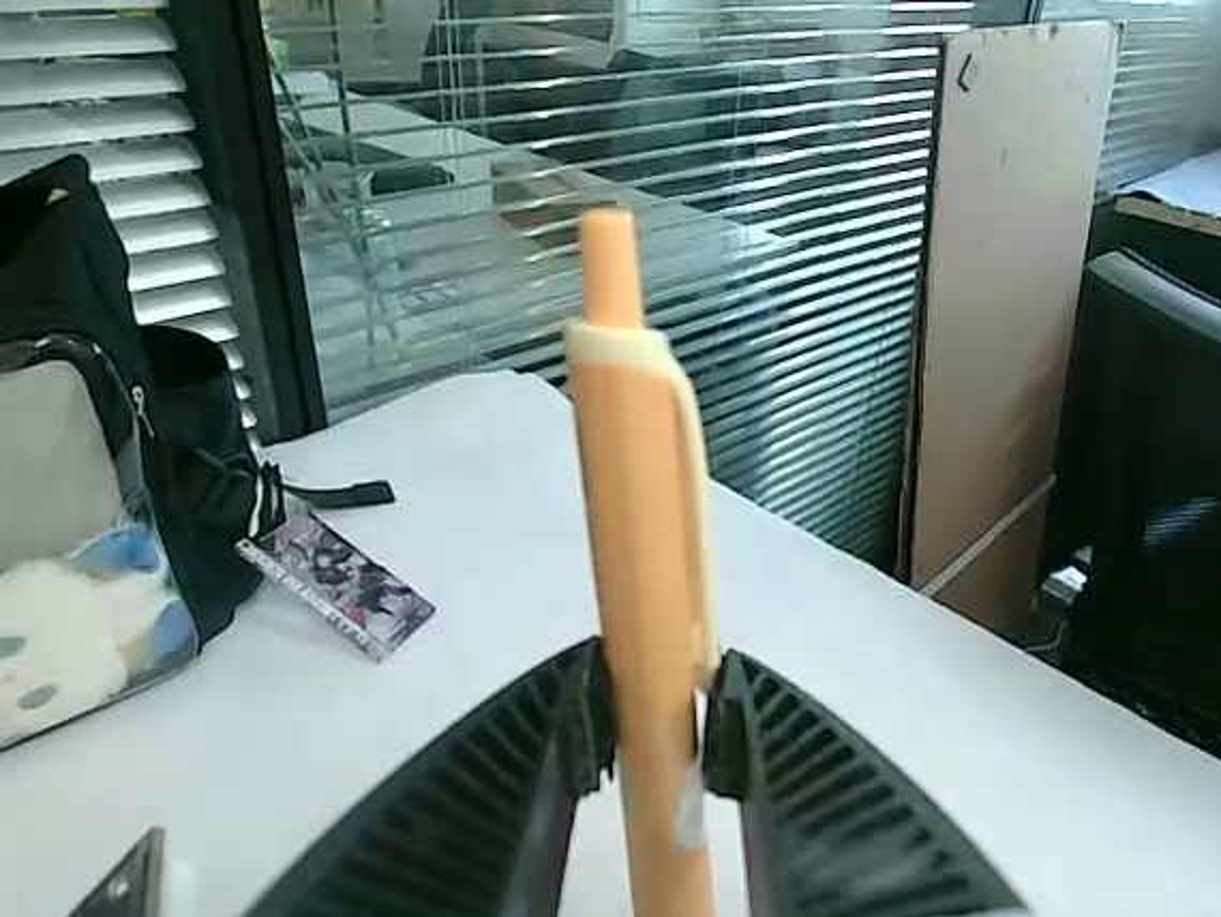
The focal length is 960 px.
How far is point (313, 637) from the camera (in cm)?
52.7
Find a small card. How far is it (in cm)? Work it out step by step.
Location: (343, 575)
Edges: (273, 529), (408, 638)
Span in pixels = √((408 - 273)² + (638 - 529)²) = 174 px
Physical span ≈ 9.3 cm
Depth = focal length · physical span / span in pixels = 960 · 9.3 / 174 = 51.3 cm
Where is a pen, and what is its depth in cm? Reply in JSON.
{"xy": [639, 641], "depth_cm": 12.8}
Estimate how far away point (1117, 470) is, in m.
0.619
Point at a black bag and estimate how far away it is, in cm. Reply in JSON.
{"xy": [106, 410], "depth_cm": 42.3}
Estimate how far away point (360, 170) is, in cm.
68.5
